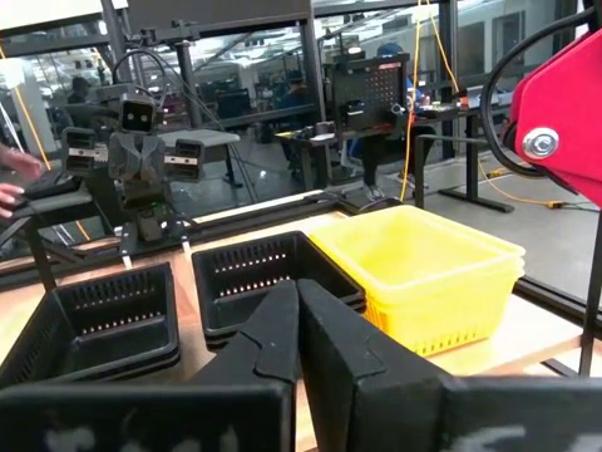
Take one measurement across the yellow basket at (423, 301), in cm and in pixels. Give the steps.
Actual size ≈ 16.7 cm
Edges: (310, 237), (502, 313)
Apparent size = √((502 − 310)² + (313 − 237)²) = 206 px
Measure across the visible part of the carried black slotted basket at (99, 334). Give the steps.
Actual size ≈ 11.5 cm
Edges: (11, 348), (176, 315)
Apparent size = √((176 − 11)² + (348 − 315)²) = 168 px
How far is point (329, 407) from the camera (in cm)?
7.4
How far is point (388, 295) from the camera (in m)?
0.266
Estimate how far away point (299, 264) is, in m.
0.419
